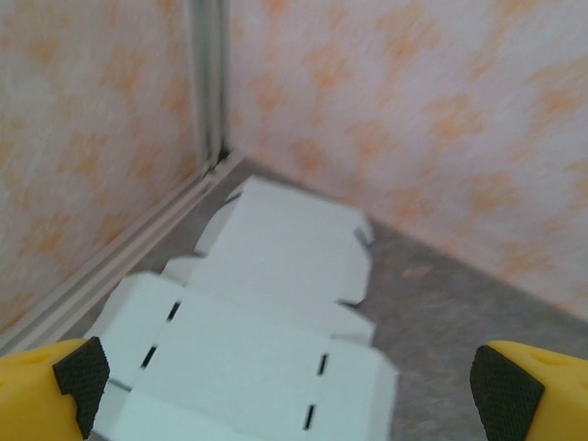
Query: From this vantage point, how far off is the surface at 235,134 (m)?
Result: 0.553 m.
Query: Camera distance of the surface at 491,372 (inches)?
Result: 3.4 in.
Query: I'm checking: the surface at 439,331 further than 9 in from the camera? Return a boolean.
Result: True
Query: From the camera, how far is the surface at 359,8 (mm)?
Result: 358 mm.
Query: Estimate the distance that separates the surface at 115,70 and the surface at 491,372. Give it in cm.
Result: 39.7 cm.
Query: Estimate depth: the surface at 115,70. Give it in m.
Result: 0.364 m.
